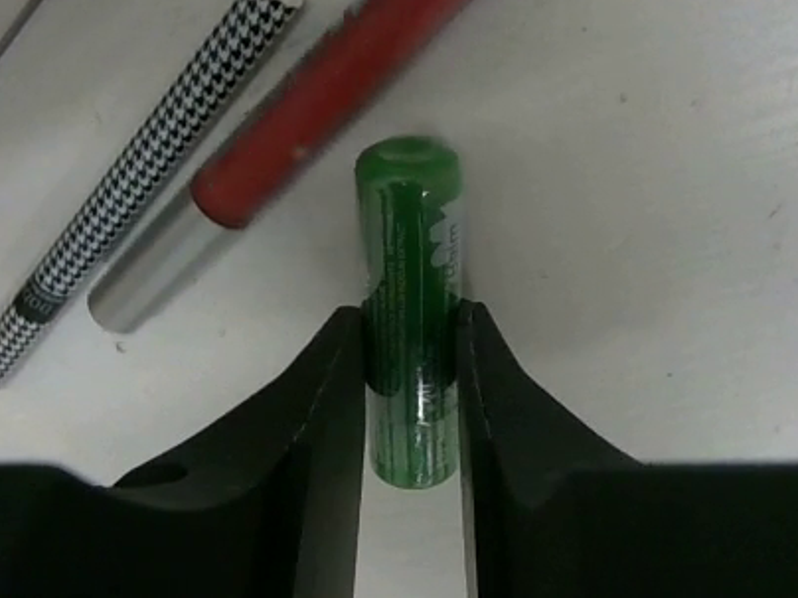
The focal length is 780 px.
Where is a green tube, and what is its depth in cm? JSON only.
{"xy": [405, 174], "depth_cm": 12.7}
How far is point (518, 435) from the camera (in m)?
0.084
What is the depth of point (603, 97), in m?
0.131
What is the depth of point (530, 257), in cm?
14.7
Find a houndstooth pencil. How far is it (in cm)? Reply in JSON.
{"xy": [261, 12], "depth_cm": 13.0}
